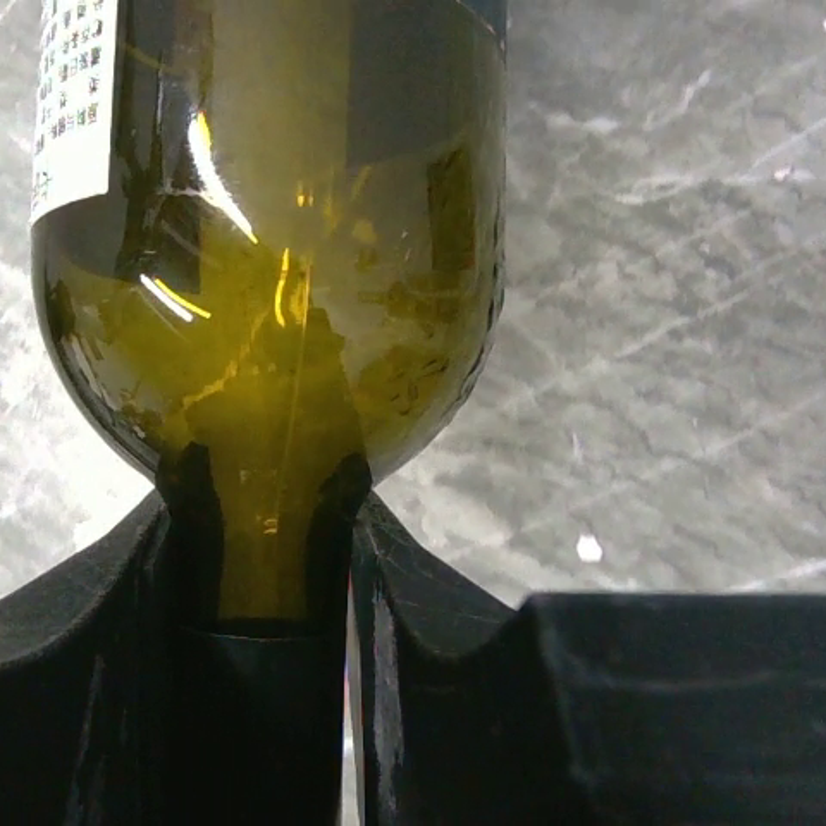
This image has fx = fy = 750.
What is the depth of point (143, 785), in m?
0.100
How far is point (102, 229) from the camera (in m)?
0.102
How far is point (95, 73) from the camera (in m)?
0.101
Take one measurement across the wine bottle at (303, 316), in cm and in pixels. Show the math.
Actual size ≈ 7.0 cm
Opposite edges: (41, 314), (493, 319)
Apparent size = sqrt((493 - 41)^2 + (319 - 314)^2) = 452 px
